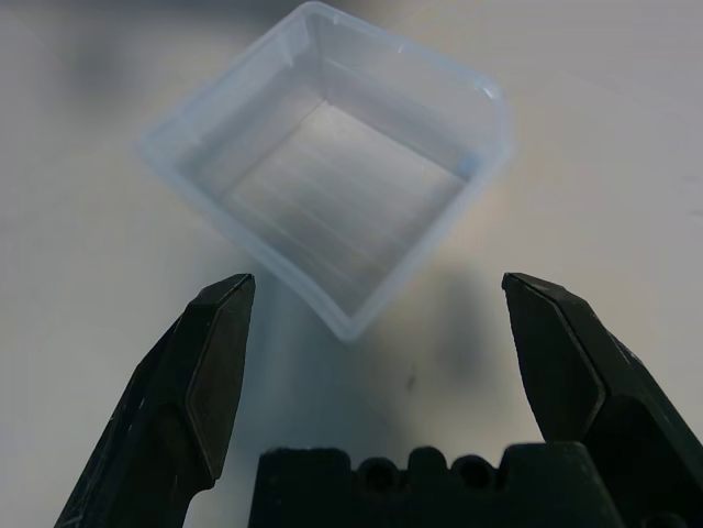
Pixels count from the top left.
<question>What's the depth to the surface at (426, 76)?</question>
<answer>210 mm.</answer>
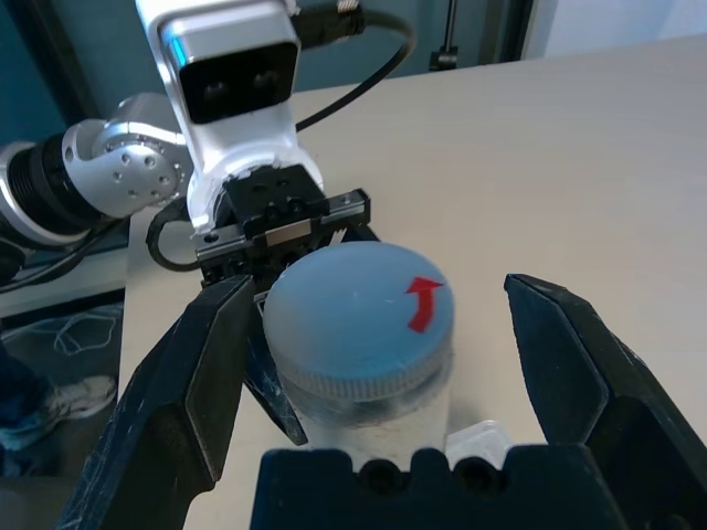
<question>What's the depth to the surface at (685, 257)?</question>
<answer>399 mm.</answer>
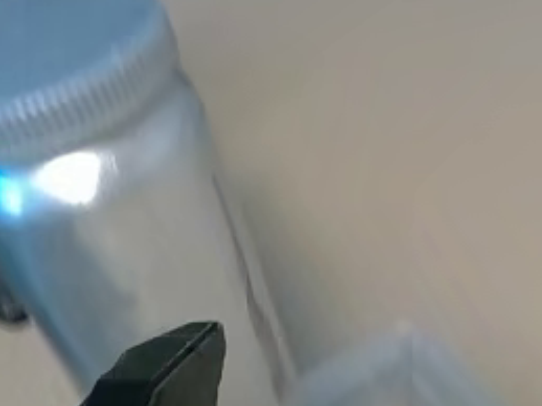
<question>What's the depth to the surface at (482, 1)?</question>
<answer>543 mm.</answer>
